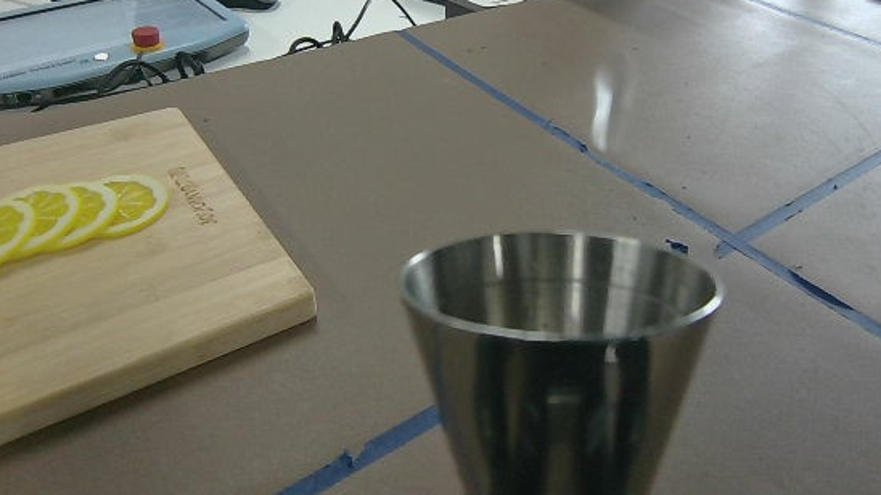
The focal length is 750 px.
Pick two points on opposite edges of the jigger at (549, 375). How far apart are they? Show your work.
True span ≈ 3.9 cm
Opposite edges: (426, 375), (692, 375)
Span in the image = 692 - 426 = 266 px
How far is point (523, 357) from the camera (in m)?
0.100
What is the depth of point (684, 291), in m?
0.127
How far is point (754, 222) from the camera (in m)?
0.481
